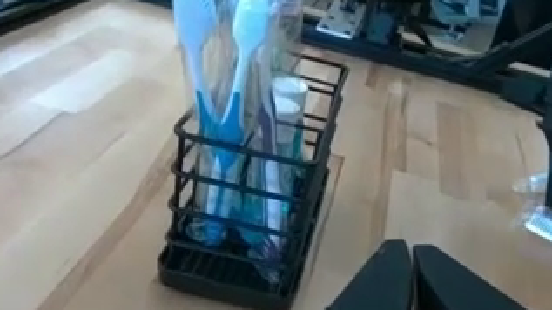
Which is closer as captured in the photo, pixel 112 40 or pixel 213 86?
pixel 213 86

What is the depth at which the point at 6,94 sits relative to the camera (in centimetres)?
47.9

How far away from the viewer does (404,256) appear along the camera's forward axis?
0.10 metres

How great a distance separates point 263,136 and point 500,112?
45.0 cm

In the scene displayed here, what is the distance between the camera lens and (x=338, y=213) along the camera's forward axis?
412 mm

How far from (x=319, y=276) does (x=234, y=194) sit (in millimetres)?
86

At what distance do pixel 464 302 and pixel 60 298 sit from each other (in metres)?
0.28

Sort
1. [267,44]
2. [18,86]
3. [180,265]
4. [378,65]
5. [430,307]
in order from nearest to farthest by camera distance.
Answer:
[430,307]
[267,44]
[180,265]
[18,86]
[378,65]

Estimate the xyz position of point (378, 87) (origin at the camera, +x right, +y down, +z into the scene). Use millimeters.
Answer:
(117, -76, 633)

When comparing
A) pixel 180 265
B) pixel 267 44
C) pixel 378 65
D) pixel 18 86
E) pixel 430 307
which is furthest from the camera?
pixel 378 65

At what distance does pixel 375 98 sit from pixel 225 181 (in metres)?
0.34

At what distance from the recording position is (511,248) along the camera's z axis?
0.41m

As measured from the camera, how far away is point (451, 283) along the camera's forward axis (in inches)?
3.23

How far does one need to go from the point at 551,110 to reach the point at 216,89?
27.7cm

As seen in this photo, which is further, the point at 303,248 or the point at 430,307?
the point at 303,248

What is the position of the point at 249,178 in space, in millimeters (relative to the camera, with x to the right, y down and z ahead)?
(-12, 12, 297)

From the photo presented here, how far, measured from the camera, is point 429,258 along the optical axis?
0.09m

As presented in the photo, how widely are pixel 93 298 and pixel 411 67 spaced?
19.97 inches

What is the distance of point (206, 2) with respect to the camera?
0.23 meters

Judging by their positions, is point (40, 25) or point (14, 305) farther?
point (40, 25)

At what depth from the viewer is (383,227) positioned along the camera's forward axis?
1.336 ft

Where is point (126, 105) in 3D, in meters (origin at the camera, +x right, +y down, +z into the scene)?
(-0.123, -0.041, 0.499)

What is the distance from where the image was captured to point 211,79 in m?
0.26
